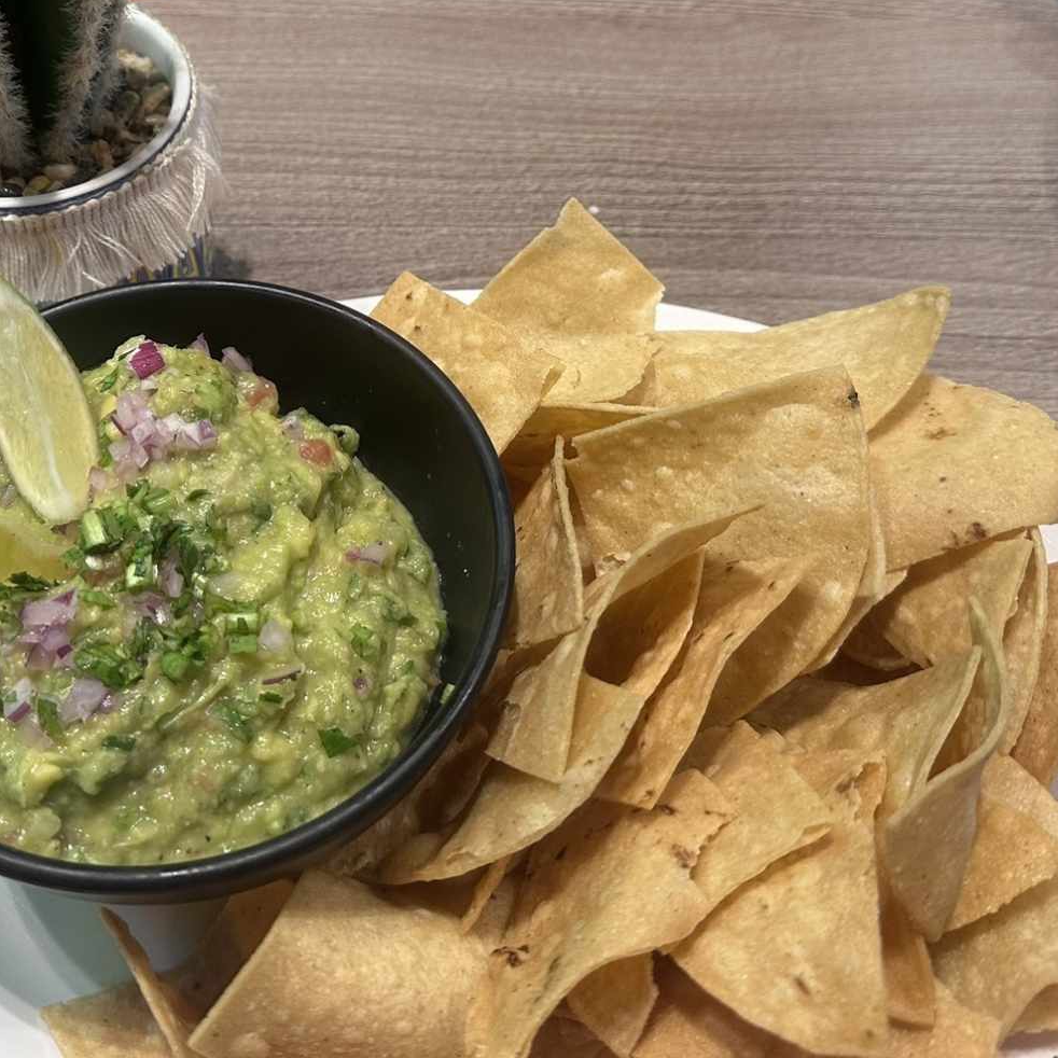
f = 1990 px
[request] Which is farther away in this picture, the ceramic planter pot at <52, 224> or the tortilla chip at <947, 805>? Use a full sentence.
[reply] As for the ceramic planter pot at <52, 224> and the tortilla chip at <947, 805>, the farther away is the ceramic planter pot.
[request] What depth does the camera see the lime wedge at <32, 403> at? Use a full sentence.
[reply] The distance from the camera to the lime wedge at <32, 403> comes out to 43.8 cm.
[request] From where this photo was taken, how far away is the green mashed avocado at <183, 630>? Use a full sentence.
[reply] The distance from the camera to the green mashed avocado at <183, 630> comes out to 41.1 cm.
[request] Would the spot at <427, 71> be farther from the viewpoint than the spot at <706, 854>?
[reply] Yes.
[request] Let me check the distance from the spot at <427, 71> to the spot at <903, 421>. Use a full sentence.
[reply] The real-world distance between the spot at <427, 71> and the spot at <903, 421> is approximately 24.5 cm.
